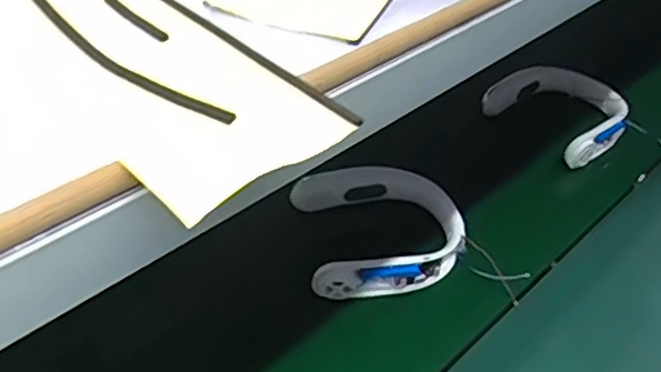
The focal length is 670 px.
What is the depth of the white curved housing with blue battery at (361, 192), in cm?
85.5
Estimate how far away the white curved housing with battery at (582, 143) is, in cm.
110.5
